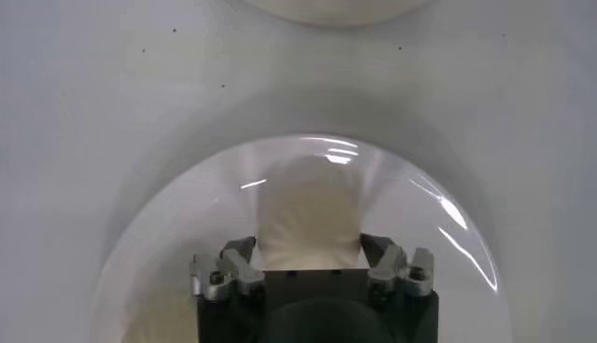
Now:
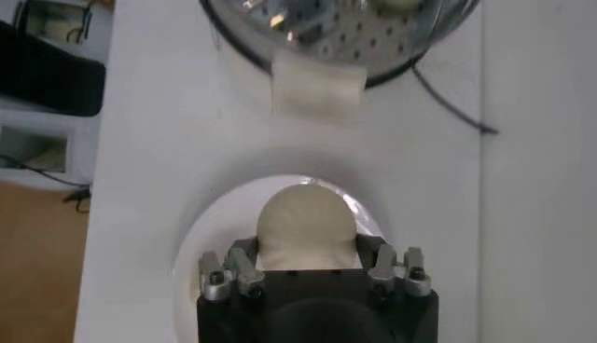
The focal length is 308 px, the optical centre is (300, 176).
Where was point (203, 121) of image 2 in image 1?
[146, 45]
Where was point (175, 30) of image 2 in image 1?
out of view
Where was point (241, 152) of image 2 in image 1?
[215, 97]
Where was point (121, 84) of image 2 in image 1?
out of view
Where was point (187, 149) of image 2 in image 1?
[119, 96]
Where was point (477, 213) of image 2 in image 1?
out of view
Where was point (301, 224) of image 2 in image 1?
moved
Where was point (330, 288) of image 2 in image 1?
on the gripper
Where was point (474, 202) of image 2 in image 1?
out of view
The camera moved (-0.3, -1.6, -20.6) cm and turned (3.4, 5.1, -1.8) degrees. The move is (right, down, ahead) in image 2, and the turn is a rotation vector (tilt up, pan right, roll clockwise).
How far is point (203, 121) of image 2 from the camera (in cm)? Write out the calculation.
Same point in image 1: (146, 45)
Lens distortion: small
Without the rotation = (146, 45) rotated by (-3.4, -5.1, 1.8) degrees = (118, 55)
Shift in x = 118 - 203 = -85 px
Pixels from centre = 118 - 300 = -182 px
Depth = (focal length * move right - pixels from centre * move ahead) / shift = (308 * (-0.3) - (-182) * (-20.6)) / (-85) = (-92.4 - 3749.2) / (-85) = -3841.6 / (-85) = 45.2 cm
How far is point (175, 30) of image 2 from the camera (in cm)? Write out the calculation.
Same point in image 1: out of view, so can't triangulate
Depth by eye: about 45.3 cm
